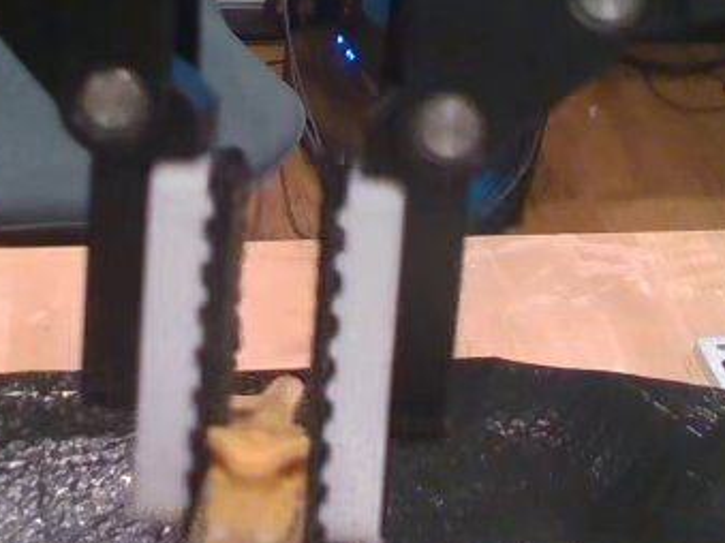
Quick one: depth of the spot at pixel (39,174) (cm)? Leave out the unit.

116.1

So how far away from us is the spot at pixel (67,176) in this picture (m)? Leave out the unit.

1.161

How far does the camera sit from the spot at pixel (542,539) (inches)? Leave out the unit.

20.0

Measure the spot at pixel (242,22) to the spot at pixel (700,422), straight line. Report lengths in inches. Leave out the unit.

64.6

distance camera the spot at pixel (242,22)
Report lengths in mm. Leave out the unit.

2108

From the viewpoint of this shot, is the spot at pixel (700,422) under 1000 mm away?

Yes

